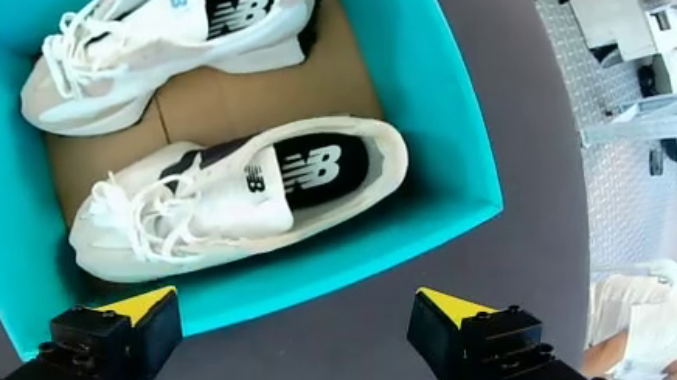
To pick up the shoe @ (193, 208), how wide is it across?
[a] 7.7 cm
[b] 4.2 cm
[a] 7.7 cm
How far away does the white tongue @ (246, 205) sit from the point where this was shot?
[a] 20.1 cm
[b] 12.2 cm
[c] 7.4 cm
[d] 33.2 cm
[a] 20.1 cm
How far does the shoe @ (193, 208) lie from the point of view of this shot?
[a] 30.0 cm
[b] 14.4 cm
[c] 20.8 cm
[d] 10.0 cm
[c] 20.8 cm
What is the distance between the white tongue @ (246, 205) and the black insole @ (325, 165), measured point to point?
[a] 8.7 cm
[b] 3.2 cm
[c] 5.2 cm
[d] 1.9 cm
[a] 8.7 cm
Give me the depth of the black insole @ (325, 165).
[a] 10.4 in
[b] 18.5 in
[a] 10.4 in
